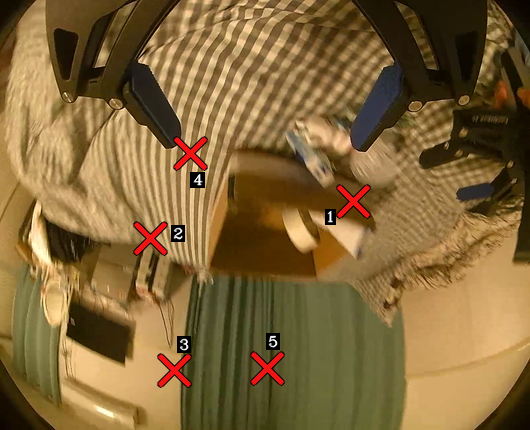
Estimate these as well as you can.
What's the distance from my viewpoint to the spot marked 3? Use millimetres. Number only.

1360

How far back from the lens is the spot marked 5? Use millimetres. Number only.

1656

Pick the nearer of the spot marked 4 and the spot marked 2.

spot marked 4

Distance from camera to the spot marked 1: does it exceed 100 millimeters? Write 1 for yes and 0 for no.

1

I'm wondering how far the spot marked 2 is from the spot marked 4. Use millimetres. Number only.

326

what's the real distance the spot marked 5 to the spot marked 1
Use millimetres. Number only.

2185

